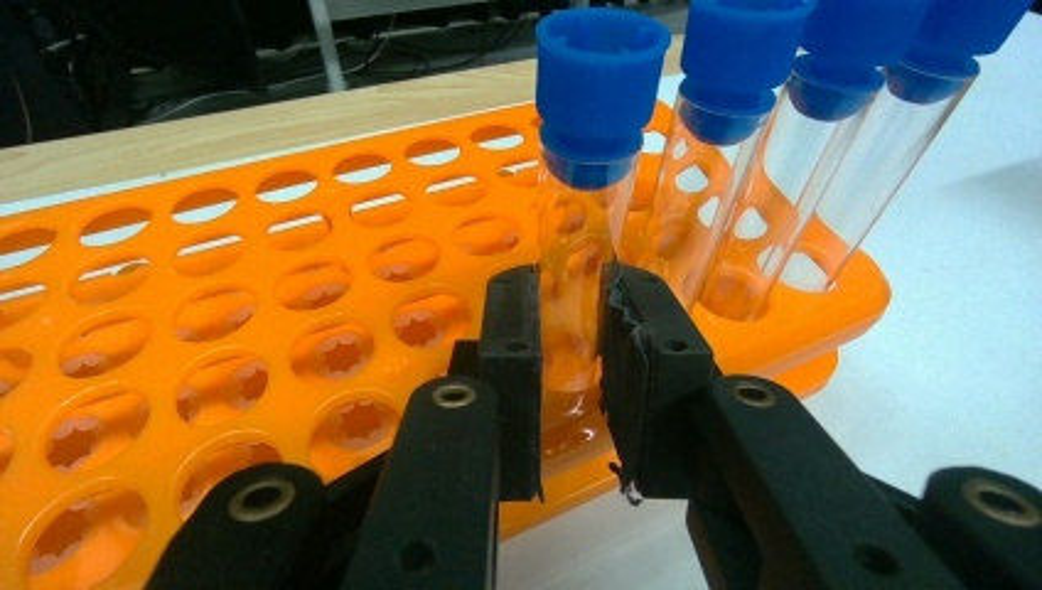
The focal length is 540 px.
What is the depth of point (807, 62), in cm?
8.4
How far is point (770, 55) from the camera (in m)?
0.071
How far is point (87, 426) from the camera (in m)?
0.105
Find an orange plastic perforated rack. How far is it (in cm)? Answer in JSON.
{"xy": [239, 301], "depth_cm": 12.8}
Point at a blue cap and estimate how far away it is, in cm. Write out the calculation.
Location: (743, 30)
Opposite edges: (684, 72), (787, 72)
Span in pixels = 787 - 684 = 103 px
Physical span: about 1.4 cm
Depth = focal length * physical span / span in pixels = 540 * 1.4 / 103 = 7.3 cm
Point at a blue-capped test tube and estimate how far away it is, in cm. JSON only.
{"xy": [925, 82], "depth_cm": 9.2}
